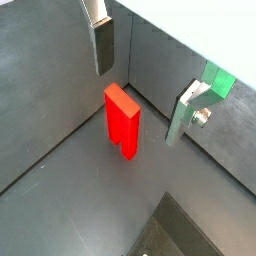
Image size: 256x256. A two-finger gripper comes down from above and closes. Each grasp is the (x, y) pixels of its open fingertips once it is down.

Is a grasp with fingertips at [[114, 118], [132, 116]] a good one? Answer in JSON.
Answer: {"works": false, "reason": "too_narrow"}

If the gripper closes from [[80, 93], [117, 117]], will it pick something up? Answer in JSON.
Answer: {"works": false, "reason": "finger_hits_object"}

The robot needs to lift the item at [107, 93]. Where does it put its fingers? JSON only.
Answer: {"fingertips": [[100, 106], [144, 127]]}

